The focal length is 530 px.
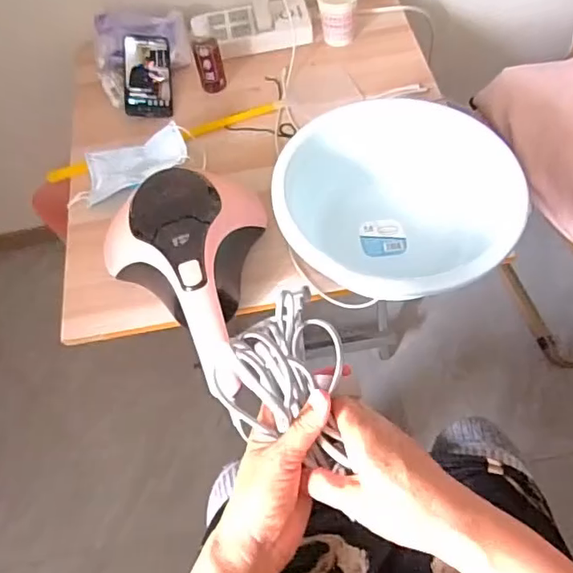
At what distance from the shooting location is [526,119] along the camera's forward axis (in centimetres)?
90.4

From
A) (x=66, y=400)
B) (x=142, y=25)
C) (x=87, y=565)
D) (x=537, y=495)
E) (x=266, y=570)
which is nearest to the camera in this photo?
(x=266, y=570)

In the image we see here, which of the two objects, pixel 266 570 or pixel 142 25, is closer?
pixel 266 570

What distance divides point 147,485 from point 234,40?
0.928m

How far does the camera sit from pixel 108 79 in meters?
0.886

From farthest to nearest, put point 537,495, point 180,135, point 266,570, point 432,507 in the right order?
1. point 180,135
2. point 537,495
3. point 266,570
4. point 432,507

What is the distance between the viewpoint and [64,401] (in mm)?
1281

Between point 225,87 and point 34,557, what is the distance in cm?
104.1

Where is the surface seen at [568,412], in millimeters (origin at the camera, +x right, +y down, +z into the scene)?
(629, 282, 1176)

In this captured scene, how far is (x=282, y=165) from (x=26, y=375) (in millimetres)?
1011

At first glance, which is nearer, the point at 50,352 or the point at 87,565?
the point at 87,565

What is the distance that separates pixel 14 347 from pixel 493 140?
1.242 meters

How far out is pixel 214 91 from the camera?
904 millimetres

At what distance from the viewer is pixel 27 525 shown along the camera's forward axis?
45.61 inches

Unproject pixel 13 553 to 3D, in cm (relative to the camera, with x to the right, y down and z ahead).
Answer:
(-58.5, 57.1, 112.8)

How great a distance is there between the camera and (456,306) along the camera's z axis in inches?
50.09

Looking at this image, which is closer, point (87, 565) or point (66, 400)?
point (87, 565)

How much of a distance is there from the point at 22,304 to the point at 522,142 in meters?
1.244

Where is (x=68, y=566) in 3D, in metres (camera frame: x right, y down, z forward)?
(-0.459, 0.591, 1.111)

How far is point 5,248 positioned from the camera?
56.43 inches

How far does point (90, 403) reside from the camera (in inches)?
49.96

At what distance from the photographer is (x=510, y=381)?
1.195m

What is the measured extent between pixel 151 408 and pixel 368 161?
80.7 cm
